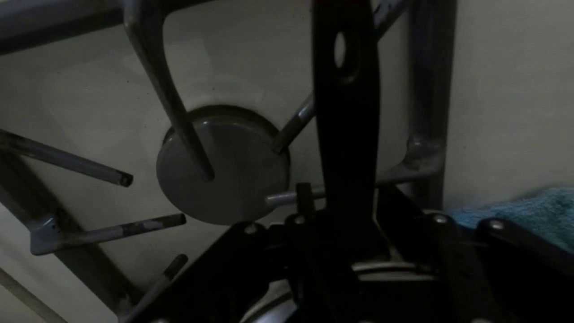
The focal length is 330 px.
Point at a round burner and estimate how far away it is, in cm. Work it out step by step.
Pixel: (224, 201)
Endpoints: (156, 165), (289, 165)
Size in pixels = 289 - 156 = 133 px
Real size ≈ 8.1 cm
Distance = focal length · real size / size in pixels = 330 · 8.1 / 133 = 20.1 cm
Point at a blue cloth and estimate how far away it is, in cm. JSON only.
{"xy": [543, 212], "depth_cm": 21.6}
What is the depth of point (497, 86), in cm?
18.2
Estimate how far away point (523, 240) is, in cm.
11.0
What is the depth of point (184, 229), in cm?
24.9
